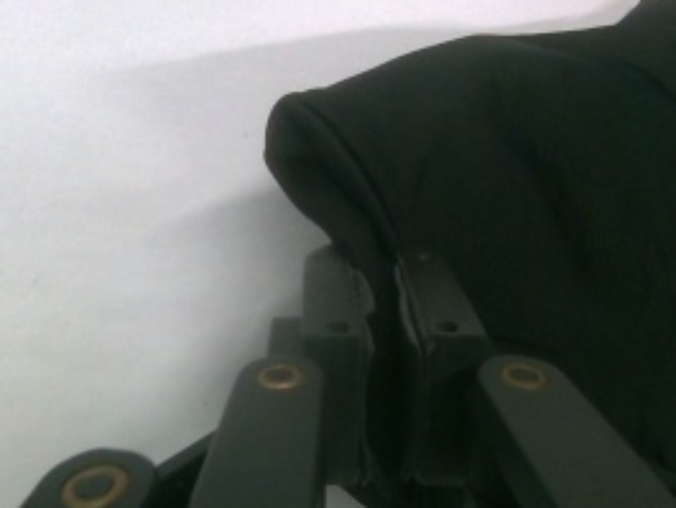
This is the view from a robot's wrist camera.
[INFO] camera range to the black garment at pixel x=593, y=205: 16.7 cm
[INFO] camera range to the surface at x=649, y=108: 18.3 cm
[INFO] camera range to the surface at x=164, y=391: 11.5 cm
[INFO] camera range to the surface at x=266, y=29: 14.0 cm
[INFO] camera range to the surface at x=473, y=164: 14.6 cm
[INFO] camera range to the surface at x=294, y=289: 12.9 cm
